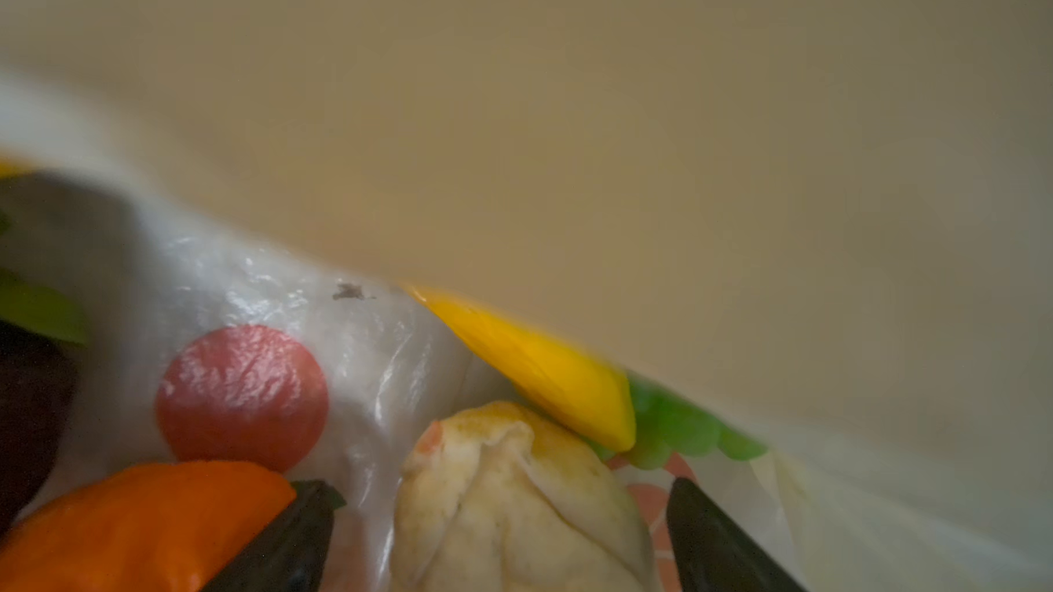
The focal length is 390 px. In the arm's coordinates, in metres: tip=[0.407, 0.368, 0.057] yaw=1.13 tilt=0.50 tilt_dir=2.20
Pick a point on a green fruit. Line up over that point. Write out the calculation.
Green fruit: at (739, 446)
Spot straight below the gripper: (504, 501)
Offset right in the image: about 0.079 m
Offset up in the image: about 0.002 m
Image right, in the arm's axes = (cos(yaw), sin(yaw)) = (cos(1.13), sin(1.13)) = (0.427, 0.904)
Image up, in the arm's axes = (-sin(yaw), cos(yaw)) = (-0.904, 0.427)
Move = offset right * image right + offset up * image up = 0.079 * (0.427, 0.904) + 0.002 * (-0.904, 0.427) = (0.032, 0.072) m
Target = tip + move = (0.407, 0.368) + (0.032, 0.072) = (0.439, 0.440) m
Distance to move = sqrt(0.032^2 + 0.072^2) = 0.079 m
Lined up to begin with (within 0.02 m)? 0.079 >= 0.02, so no
